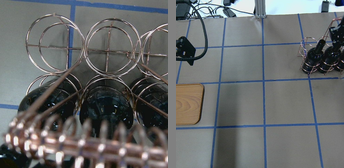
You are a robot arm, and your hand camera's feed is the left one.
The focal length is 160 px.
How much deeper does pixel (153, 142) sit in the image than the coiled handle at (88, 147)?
9.6 centimeters
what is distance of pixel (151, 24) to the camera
33.1 centimeters
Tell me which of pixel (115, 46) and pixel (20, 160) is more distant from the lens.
pixel (115, 46)
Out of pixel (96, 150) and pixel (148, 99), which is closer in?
pixel (96, 150)
